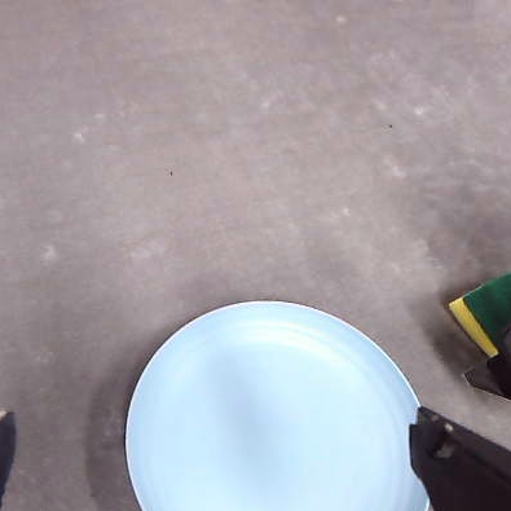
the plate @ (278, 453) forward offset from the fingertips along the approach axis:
22.9 centimeters.
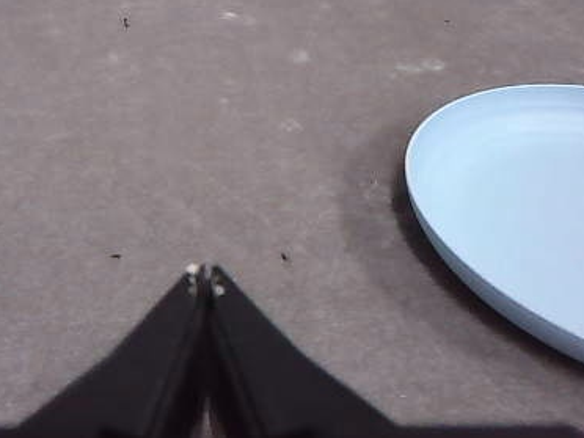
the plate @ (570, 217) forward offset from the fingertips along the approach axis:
18.3 centimeters.
